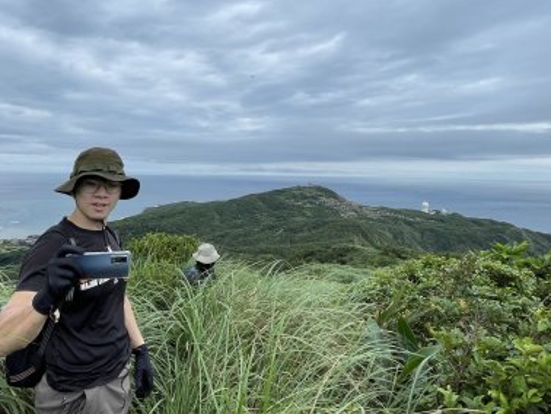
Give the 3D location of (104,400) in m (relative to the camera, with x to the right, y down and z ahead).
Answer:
(-0.95, 1.06, 2.51)

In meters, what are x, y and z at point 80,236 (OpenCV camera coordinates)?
(-1.12, 0.18, 2.52)

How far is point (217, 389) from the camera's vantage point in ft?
8.63

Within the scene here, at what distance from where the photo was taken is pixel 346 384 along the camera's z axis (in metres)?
3.30

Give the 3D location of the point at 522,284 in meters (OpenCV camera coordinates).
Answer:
(2.14, 0.67, 4.41)

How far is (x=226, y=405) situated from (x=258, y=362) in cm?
71

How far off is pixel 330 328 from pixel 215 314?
0.99 metres

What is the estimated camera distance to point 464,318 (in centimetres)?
357

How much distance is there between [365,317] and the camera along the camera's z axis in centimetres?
452

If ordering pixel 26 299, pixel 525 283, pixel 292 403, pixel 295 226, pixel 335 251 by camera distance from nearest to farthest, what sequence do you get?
pixel 26 299, pixel 292 403, pixel 525 283, pixel 335 251, pixel 295 226

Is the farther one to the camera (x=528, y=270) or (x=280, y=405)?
(x=528, y=270)

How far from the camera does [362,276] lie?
7.29 metres

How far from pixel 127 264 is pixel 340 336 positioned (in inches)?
87.7

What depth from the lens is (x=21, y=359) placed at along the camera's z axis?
89.0 inches

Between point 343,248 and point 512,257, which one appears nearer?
point 512,257

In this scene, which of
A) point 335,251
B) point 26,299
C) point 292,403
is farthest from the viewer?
point 335,251

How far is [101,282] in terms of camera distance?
2404 millimetres

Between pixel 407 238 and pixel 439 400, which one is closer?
pixel 439 400

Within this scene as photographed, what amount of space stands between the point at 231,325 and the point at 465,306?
1.76 m

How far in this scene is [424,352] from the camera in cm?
321

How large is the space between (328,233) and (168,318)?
55016 millimetres

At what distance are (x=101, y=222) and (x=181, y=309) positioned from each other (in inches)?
60.5

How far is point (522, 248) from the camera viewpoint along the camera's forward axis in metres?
5.19
